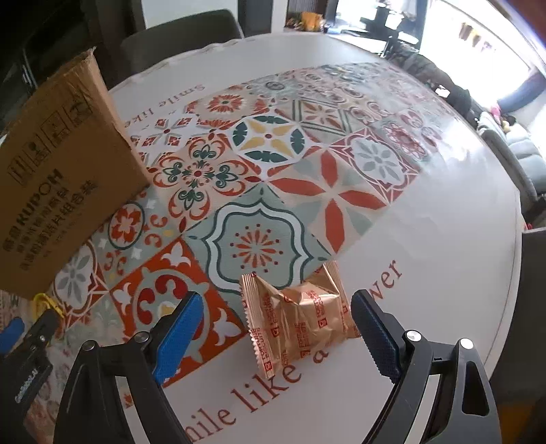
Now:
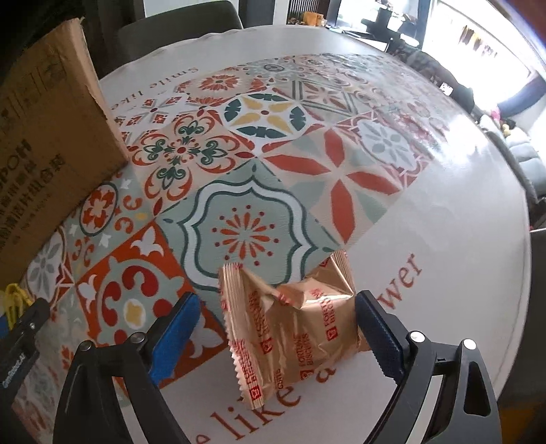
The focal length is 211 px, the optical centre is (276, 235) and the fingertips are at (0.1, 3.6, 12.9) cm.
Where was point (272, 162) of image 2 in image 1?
[276, 185]
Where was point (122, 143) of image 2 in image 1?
[143, 167]
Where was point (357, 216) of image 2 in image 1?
[346, 230]
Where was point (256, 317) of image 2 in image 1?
[268, 311]
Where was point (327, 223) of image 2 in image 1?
[321, 237]
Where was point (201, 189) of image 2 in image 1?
[218, 210]
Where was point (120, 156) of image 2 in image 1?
[144, 180]
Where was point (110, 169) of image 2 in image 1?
[135, 190]
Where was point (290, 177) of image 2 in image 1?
[292, 198]
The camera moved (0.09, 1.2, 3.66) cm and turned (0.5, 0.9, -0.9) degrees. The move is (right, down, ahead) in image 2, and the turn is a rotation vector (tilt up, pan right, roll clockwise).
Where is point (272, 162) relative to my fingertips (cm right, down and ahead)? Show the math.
Same point in image 1: (276, 185)
Lens distortion: too large to triangulate
Depth ≈ 15.9 cm
Right of the camera ≈ -0.3 cm
Down from the camera ≈ -5.7 cm
Offset = (right, down, depth) − fingertips = (-0.3, -5.7, 15.9) − (0.1, 3.6, 12.9) = (-0.4, -9.3, 3.0) cm
Between the fingers? no
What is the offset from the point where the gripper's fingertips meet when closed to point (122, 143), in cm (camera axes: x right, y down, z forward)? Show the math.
Same point in image 1: (143, 167)
Lens distortion: too large to triangulate
Depth ≈ 13.6 cm
Right of the camera ≈ -13.6 cm
Down from the camera ≈ -8.1 cm
Offset = (right, down, depth) − fingertips = (-13.6, -8.1, 13.6) − (0.1, 3.6, 12.9) = (-13.7, -11.7, 0.7) cm
Between the fingers? no
